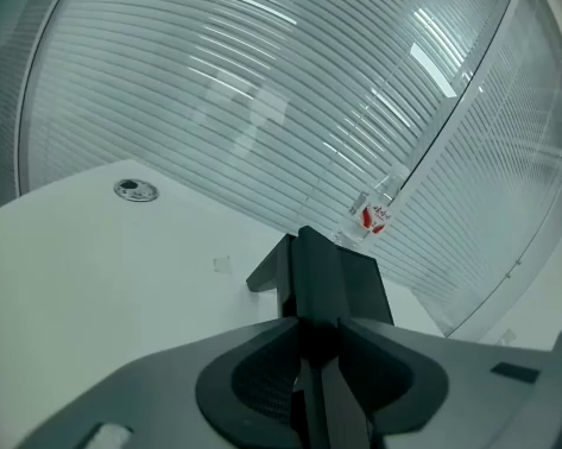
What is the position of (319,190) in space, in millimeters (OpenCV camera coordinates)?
(80, -73, 374)

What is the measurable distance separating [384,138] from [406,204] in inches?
7.00

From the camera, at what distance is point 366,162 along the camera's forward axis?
1.130 feet

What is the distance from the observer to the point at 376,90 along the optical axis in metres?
0.28

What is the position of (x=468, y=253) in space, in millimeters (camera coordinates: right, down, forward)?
(679, 103, 435)

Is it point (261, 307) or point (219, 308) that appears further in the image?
point (261, 307)

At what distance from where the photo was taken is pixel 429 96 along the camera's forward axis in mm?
265

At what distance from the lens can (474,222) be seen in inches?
15.20

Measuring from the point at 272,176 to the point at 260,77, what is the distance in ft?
0.62

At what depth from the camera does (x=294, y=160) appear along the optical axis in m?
0.35

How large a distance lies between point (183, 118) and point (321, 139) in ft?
0.89

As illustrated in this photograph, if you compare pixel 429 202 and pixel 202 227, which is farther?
pixel 429 202

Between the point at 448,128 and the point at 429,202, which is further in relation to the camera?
the point at 429,202

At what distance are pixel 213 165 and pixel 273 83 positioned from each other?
7.54 inches

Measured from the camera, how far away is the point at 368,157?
0.34 m

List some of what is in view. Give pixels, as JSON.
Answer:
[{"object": "handset", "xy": [313, 272]}]

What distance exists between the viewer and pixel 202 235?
0.27m

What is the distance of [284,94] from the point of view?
0.958 ft
